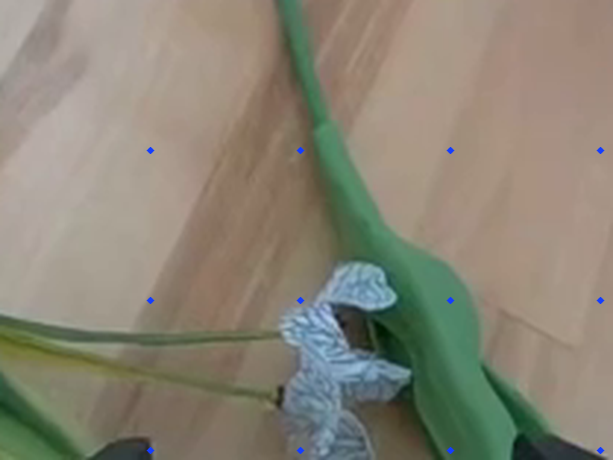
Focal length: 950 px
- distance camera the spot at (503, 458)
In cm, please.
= 18.8
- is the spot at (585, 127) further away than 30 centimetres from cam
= no
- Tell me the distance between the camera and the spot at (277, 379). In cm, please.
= 19.9
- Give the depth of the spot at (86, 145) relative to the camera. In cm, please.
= 20.3
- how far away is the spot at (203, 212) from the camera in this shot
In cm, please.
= 20.8
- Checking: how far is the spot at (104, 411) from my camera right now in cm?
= 18.3
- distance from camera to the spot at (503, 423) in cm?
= 19.1
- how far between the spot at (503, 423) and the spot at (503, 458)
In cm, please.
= 0.7
